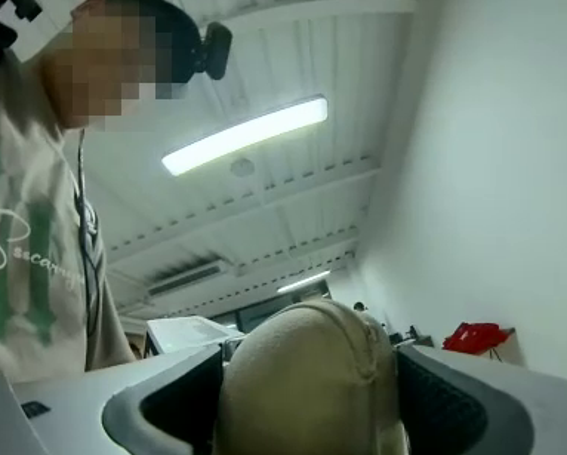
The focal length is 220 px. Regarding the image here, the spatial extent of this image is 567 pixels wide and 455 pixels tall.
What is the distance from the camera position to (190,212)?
260.4 centimetres

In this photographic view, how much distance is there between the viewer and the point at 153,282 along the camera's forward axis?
351.1cm

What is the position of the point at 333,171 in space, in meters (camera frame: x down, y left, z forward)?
(-0.661, -0.580, 2.528)

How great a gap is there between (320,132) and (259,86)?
75.6 centimetres

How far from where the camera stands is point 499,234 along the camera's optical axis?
1.044 metres

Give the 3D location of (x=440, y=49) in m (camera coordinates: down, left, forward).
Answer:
(-1.131, -0.945, 0.996)

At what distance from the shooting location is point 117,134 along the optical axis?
5.012ft

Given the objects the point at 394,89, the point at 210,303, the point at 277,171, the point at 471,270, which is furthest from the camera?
the point at 210,303

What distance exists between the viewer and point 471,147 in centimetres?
108.9

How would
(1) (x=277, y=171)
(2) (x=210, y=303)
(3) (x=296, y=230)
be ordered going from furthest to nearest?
(2) (x=210, y=303), (3) (x=296, y=230), (1) (x=277, y=171)

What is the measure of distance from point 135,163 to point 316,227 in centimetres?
267.7

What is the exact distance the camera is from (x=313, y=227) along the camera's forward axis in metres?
3.616

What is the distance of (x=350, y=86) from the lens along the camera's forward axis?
167.2 centimetres

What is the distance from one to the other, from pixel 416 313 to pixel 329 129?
2570 mm

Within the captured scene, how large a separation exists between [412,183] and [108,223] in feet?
10.863

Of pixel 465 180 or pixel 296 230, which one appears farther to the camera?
pixel 296 230

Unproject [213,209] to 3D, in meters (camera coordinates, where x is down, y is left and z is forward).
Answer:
(-0.216, 0.840, 2.658)

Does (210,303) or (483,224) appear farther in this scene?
(210,303)

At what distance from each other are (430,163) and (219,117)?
5.711ft

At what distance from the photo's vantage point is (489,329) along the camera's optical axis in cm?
110.1

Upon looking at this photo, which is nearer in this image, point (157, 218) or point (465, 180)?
point (465, 180)

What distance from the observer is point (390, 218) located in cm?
266.9

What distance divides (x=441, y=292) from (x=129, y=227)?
358.7cm
